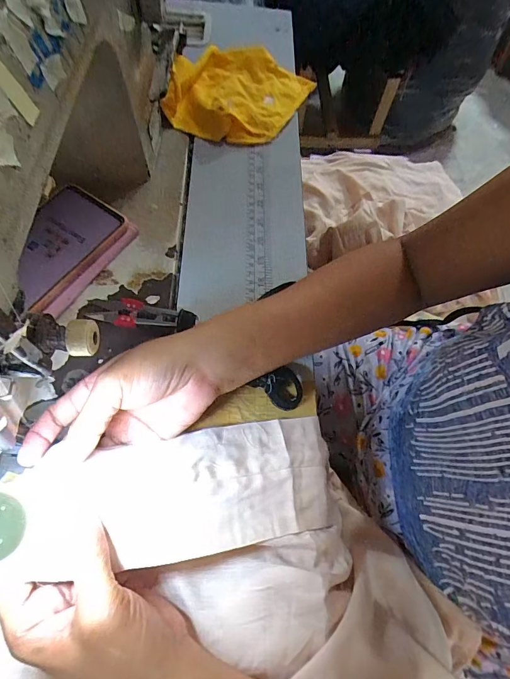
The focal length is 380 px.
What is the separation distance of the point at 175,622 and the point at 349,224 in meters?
0.50

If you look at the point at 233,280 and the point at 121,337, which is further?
the point at 233,280

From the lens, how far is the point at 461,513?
254 mm

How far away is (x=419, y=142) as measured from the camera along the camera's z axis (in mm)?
1649

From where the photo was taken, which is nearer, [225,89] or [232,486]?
[232,486]

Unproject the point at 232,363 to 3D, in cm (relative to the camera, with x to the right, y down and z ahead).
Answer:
(-1.6, 1.7, 26.1)

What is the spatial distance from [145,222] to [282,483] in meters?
0.28

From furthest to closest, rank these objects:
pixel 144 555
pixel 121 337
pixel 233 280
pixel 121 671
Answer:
pixel 233 280, pixel 121 337, pixel 144 555, pixel 121 671

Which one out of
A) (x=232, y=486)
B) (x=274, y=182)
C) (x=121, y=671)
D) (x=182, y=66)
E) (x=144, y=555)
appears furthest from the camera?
(x=182, y=66)

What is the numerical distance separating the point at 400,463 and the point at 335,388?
123mm

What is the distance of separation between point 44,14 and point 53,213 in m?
0.19

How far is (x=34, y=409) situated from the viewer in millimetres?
308

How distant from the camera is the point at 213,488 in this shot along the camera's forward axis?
256mm

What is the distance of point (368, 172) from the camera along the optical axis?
73.7 centimetres

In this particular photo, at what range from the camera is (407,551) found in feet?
1.16

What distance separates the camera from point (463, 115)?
5.528 ft

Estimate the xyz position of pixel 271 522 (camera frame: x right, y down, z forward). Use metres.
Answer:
(0.011, 0.126, 0.262)

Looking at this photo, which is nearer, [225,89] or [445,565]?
[445,565]

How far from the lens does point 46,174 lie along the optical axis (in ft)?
0.66

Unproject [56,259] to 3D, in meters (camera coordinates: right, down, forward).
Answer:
(-0.179, -0.073, 0.347)

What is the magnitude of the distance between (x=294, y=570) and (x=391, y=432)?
18.0 cm

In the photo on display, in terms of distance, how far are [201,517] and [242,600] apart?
60 millimetres

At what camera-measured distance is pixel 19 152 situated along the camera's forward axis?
0.18 metres
